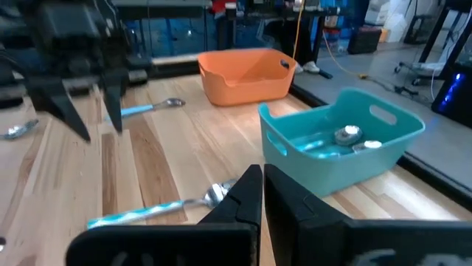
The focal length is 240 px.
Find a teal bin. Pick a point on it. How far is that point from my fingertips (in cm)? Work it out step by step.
Where the fingertips would meet: pixel (263, 174), depth ≈ 10.9 cm
Teal bin: pixel (391, 125), depth ≈ 35.9 cm
Ahead = object depth - fingertip depth = 35.9 - 10.9 = 25.0 cm
Right of the fingertips ≈ 21.7 cm
Down from the fingertips ≈ -3.0 cm
Straight-line distance = √(ahead² + right² + down²) = √(25.0² + 21.7² + (-3.0)²) = 33.2 cm
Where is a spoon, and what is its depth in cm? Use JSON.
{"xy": [218, 189], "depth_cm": 29.3}
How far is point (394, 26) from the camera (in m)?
4.728
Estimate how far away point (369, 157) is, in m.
0.286
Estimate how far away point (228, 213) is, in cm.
6.3
